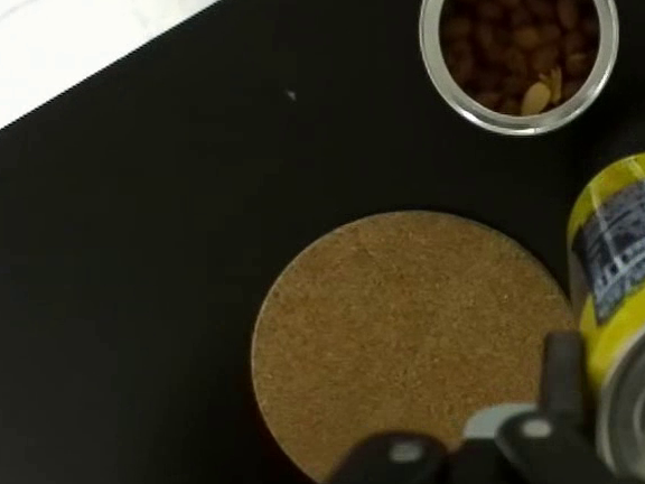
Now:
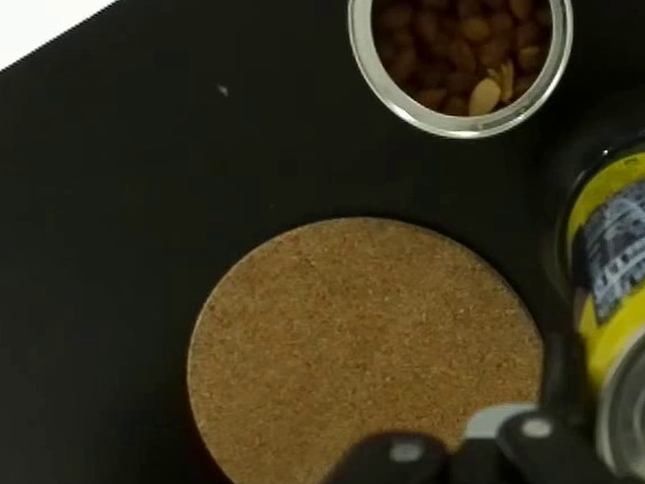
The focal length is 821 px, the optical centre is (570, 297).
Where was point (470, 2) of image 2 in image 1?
[523, 15]
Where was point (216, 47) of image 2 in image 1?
[287, 55]
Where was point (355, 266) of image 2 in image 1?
[409, 255]
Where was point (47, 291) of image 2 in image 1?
[124, 281]
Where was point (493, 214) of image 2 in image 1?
[535, 207]
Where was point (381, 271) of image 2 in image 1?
[433, 260]
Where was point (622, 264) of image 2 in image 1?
moved
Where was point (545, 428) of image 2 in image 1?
on the gripper
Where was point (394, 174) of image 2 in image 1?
[446, 171]
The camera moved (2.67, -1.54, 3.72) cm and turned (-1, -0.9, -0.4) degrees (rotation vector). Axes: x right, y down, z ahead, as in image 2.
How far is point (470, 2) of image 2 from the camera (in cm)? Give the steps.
In image 1: (523, 15)
Lens distortion: small
Corrected for the turn = (523, 15) rotated by (1, 0.9, 0.4) degrees = (538, -1)
Disparity in x = 538 − 470 = 68 px
Pixels from centre = 538 − 570 = -32 px
Depth = (focal length × move right − pixels from centre × move ahead) / disparity = (821 × 2.67 − (-32) × 3.72) / 68 = (2192.07 − (-119.04)) / 68 = 2311.11 / 68 = 34.0 cm
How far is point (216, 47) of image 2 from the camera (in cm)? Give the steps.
In image 1: (287, 55)
Lens distortion: small
Corrected for the turn = (287, 55) rotated by (1, 0.9, 0.4) degrees = (302, 39)
Disparity in x = 302 − 216 = 86 px
Pixels from centre = 302 − 570 = -268 px
Depth = (focal length × move right − pixels from centre × move ahead) / disparity = (821 × 2.67 − (-268) × 3.72) / 86 = (2192.07 − (-996.96)) / 86 = 3189.03 / 86 = 37.1 cm
